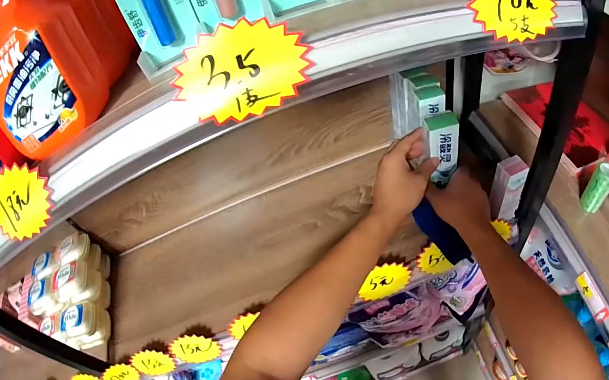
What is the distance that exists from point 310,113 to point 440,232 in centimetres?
34.1

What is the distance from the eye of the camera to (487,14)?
23.6 centimetres

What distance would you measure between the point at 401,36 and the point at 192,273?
1.995 ft

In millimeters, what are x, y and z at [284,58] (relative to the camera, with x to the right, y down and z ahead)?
(-18, -96, 243)

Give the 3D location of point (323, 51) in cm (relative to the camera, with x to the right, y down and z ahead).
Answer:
(1.0, -10.3, 24.4)

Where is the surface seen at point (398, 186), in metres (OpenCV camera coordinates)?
(0.126, -0.005, 0.455)

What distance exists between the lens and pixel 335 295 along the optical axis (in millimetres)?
389

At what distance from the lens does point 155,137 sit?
0.25 m

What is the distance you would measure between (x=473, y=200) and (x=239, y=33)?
39.0 cm

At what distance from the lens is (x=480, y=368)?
1.22 meters

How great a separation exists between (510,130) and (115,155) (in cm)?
73.5

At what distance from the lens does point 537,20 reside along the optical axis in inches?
9.36

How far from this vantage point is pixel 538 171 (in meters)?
0.45

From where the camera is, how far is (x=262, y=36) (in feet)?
0.77

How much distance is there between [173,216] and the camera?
0.75 m

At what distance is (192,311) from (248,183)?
291 millimetres

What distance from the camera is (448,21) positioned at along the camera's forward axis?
0.785 ft

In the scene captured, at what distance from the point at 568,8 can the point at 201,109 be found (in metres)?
0.35
